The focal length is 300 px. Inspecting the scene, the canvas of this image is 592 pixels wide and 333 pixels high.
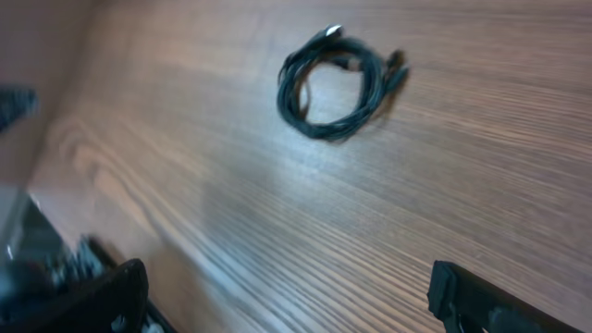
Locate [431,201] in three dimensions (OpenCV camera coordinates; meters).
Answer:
(0.124, 0.032, 0.267)

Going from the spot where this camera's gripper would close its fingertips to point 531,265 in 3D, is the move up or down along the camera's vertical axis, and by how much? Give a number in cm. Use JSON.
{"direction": "down", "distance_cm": 4.0}

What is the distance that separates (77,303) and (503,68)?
320 mm

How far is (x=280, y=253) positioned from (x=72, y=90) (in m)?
0.73

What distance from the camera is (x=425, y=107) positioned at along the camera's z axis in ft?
0.94

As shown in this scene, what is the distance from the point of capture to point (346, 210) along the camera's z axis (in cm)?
30.8

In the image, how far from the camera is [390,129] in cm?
29.9

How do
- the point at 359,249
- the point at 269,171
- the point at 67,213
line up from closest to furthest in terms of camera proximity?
1. the point at 359,249
2. the point at 269,171
3. the point at 67,213

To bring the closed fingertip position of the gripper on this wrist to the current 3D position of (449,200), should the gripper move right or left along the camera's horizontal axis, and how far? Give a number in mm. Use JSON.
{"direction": "right", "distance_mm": 136}

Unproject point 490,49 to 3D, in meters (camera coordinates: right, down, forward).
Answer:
(0.176, -0.104, 0.265)

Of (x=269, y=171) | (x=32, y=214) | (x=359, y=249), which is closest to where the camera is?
(x=359, y=249)

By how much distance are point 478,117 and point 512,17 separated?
0.09 m

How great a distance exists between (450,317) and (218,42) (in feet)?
1.57

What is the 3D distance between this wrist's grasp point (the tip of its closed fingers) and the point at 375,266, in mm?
211

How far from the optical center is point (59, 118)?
0.76m

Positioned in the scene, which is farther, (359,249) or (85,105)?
(85,105)

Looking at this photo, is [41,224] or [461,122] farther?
[41,224]

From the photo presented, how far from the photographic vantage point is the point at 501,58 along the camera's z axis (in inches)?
10.19

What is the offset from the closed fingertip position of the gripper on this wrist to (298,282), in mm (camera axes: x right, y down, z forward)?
(6, 90, 226)

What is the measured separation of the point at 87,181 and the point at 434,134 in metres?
0.65

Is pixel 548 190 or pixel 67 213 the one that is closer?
pixel 548 190

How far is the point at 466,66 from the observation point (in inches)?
10.73

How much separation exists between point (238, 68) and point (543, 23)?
34.4 centimetres

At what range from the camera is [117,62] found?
642mm

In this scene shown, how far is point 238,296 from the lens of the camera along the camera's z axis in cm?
35.9

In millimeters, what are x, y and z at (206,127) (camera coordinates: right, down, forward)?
(-128, -57, 446)

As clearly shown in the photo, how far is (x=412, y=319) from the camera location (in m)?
0.26
